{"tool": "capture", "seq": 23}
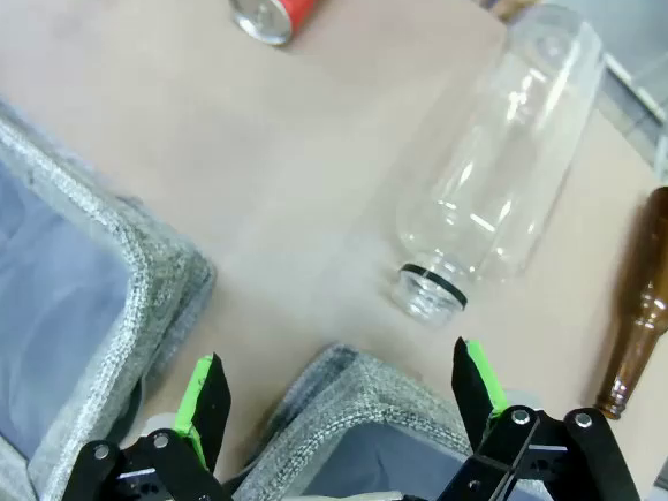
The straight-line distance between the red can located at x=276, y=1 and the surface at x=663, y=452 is 51 cm.
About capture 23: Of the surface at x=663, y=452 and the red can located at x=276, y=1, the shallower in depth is the red can located at x=276, y=1.
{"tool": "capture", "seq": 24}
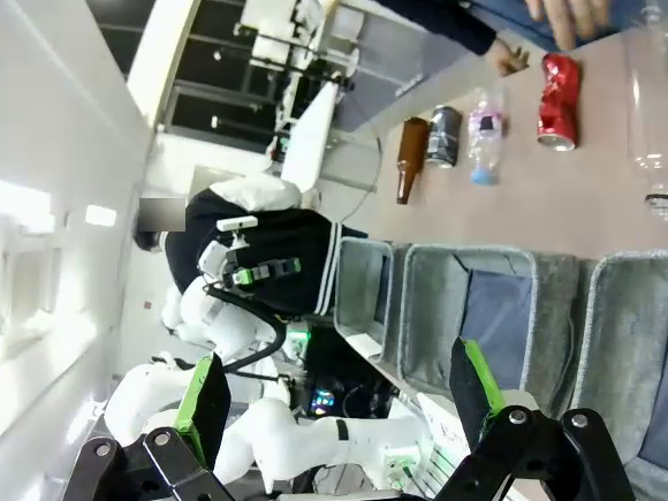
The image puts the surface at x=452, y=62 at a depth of 238 cm.
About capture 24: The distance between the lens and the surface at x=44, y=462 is 286 cm.
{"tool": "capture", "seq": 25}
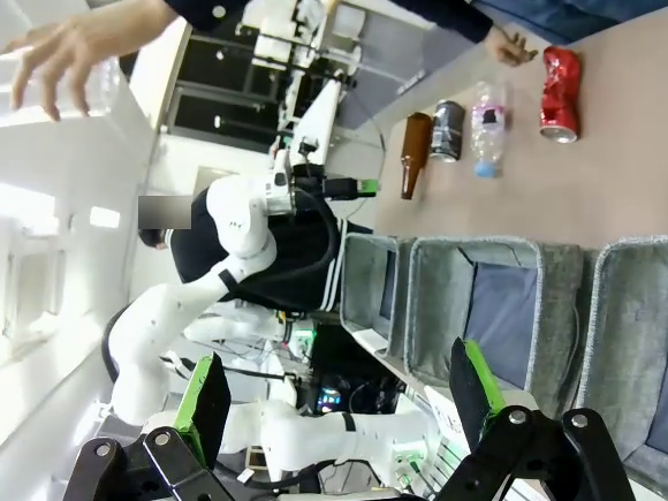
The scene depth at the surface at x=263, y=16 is 428 cm.
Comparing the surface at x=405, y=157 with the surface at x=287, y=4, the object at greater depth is the surface at x=287, y=4.
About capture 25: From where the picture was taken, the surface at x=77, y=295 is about 344 cm away.
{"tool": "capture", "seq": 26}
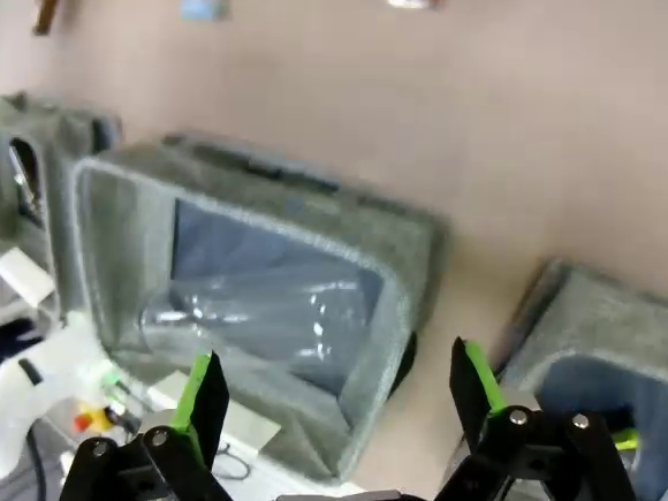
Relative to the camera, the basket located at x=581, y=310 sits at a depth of 22 cm.
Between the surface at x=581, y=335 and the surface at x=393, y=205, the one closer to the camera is the surface at x=581, y=335.
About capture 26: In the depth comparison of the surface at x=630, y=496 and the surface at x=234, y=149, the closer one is the surface at x=630, y=496.
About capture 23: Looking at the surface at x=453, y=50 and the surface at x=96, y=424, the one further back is the surface at x=453, y=50.
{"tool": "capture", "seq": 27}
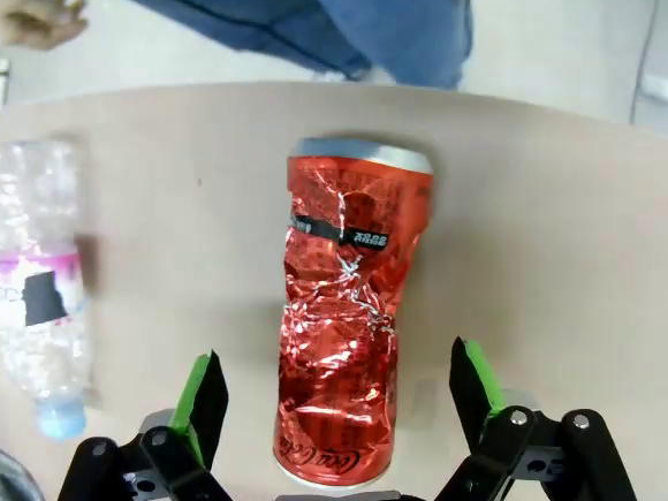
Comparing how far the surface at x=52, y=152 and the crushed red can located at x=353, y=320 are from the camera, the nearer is the crushed red can located at x=353, y=320.
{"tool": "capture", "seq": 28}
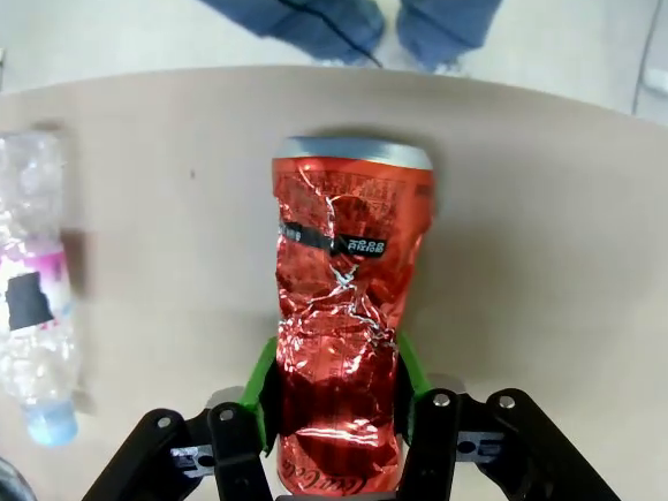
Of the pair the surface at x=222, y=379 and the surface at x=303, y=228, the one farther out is the surface at x=222, y=379.
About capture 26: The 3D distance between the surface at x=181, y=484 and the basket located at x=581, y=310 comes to 23 cm.
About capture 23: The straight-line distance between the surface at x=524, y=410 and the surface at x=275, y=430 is 18 cm.
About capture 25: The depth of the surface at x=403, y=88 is 307 cm.
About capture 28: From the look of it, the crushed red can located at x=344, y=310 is 12 cm from the camera.
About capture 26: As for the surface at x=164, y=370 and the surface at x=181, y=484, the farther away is the surface at x=164, y=370.
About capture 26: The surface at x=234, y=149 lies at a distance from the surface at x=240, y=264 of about 11 cm.
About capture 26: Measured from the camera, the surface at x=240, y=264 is 39 cm away.
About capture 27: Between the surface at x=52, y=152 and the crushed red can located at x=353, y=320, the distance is 18 cm.
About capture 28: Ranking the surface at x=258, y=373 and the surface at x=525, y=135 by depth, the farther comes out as the surface at x=525, y=135.
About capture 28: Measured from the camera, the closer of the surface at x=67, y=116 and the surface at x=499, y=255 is the surface at x=499, y=255.
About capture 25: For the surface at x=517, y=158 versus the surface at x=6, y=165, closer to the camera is the surface at x=517, y=158.
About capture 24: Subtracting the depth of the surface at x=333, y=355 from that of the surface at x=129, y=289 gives 344 cm.
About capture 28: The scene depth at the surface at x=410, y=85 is 15 cm.
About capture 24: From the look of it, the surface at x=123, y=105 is 404 cm from the camera.
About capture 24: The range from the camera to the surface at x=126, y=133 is 434 cm.
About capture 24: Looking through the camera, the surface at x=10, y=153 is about 204 cm away.
